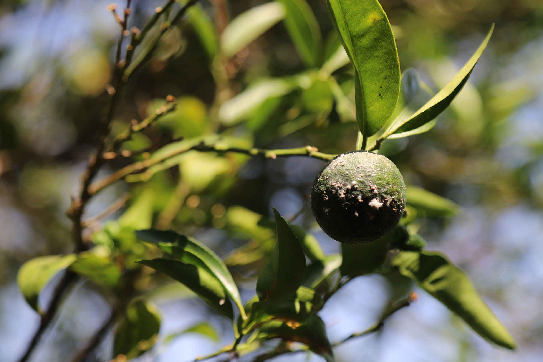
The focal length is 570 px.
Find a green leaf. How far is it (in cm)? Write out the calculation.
Position in the image: (453, 292)
Endpoints: (403, 251), (515, 347)
Size in pixels = sqrt((515 - 403)^2 + (347 - 251)^2) = 148 px
Actual size ≈ 7.2 cm
Distance from the camera = focal length * actual size / size in pixels = 570 * 7.2 / 148 = 27.7 cm
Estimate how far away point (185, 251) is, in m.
0.275
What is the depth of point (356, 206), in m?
0.241
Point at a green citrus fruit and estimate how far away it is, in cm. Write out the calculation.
Position in the image: (358, 197)
Endpoints: (317, 221), (398, 172)
Size in pixels = sqrt((398 - 317)^2 + (221 - 172)^2) = 95 px
Actual size ≈ 4.1 cm
Distance from the camera = focal length * actual size / size in pixels = 570 * 4.1 / 95 = 24.6 cm
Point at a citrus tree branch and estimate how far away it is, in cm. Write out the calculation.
Position in the image: (207, 149)
Endpoints: (90, 186), (333, 156)
Size in pixels = sqrt((333 - 90)^2 + (186 - 156)^2) = 245 px
Actual size ≈ 13.1 cm
Distance from the camera = focal length * actual size / size in pixels = 570 * 13.1 / 245 = 30.5 cm
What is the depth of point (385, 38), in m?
0.247
